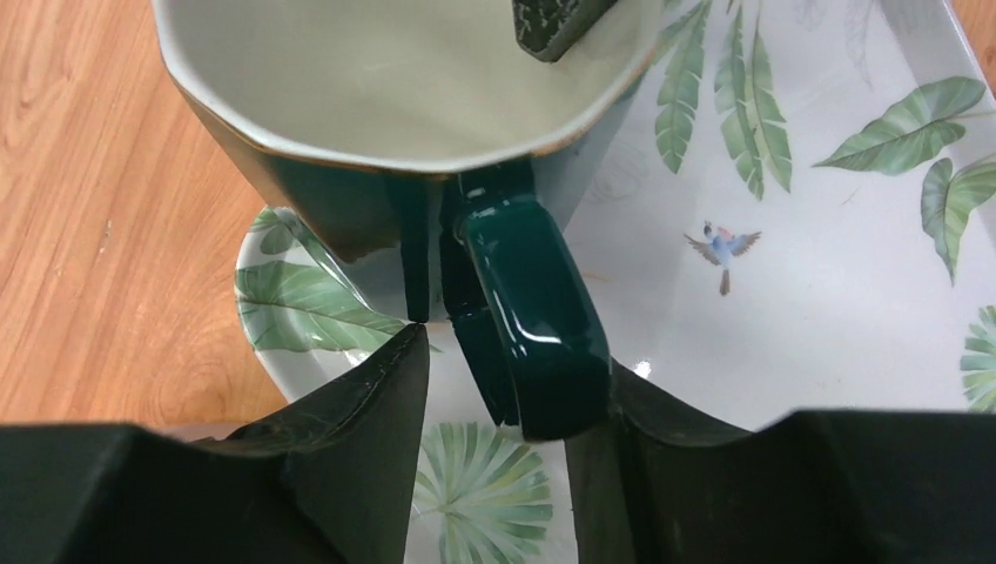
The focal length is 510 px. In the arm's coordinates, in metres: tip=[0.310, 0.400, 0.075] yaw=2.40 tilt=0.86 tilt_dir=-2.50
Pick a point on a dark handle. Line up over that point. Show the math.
Dark handle: at (551, 335)
Spot straight below the gripper: (472, 340)
Offset right in the picture: about 0.000 m
Offset up in the picture: about 0.012 m
Picture right, in the arm's axes = (cos(yaw), sin(yaw)) = (cos(2.40), sin(2.40)) = (-0.737, 0.675)
Picture up, in the arm's axes = (-sin(yaw), cos(yaw)) = (-0.675, -0.737)
Move = offset right * picture right + offset up * picture up = 0.000 * (-0.737, 0.675) + 0.012 * (-0.675, -0.737) = (-0.008, -0.009) m
Target = tip + move = (0.310, 0.400) + (-0.008, -0.009) = (0.302, 0.391) m
Length of the move = sqrt((-0.008)^2 + (-0.009)^2) = 0.012 m
Lined up to begin with (within 0.02 m)? 0.012 < 0.02, so yes
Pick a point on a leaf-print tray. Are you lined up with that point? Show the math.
Leaf-print tray: at (779, 234)
Spot straight below the gripper: (472, 340)
Offset right in the picture: about 0.140 m
Offset up in the picture: about 0.033 m
Picture right, in the arm's axes = (cos(yaw), sin(yaw)) = (cos(2.40), sin(2.40)) = (-0.737, 0.675)
Picture up, in the arm's axes = (-sin(yaw), cos(yaw)) = (-0.675, -0.737)
Move = offset right * picture right + offset up * picture up = 0.140 * (-0.737, 0.675) + 0.033 * (-0.675, -0.737) = (-0.125, 0.070) m
Target = tip + move = (0.310, 0.400) + (-0.125, 0.070) = (0.185, 0.470) m
Length of the move = sqrt((-0.125)^2 + 0.070^2) = 0.143 m
Lined up (within 0.02 m)? 0.143 >= 0.02, so no
